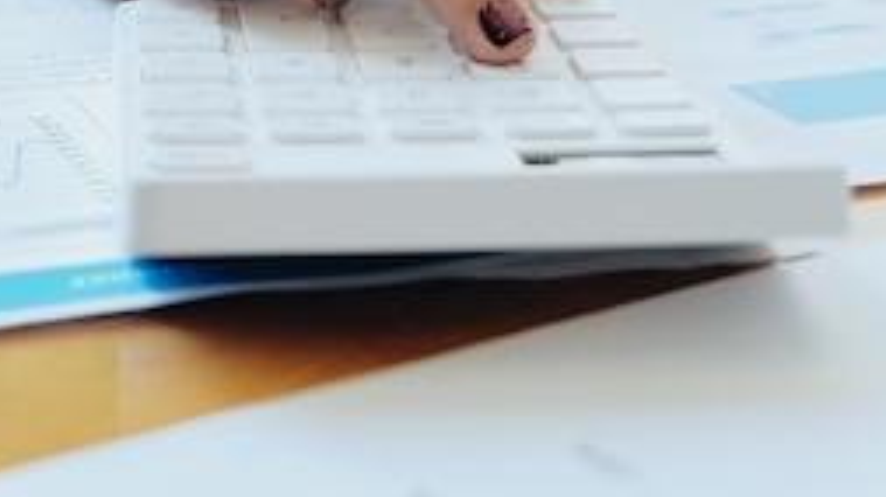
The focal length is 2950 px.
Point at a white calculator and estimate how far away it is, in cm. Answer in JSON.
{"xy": [432, 134], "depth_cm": 61.3}
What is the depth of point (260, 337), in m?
0.588
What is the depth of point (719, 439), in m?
0.552
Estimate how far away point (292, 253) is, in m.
0.601
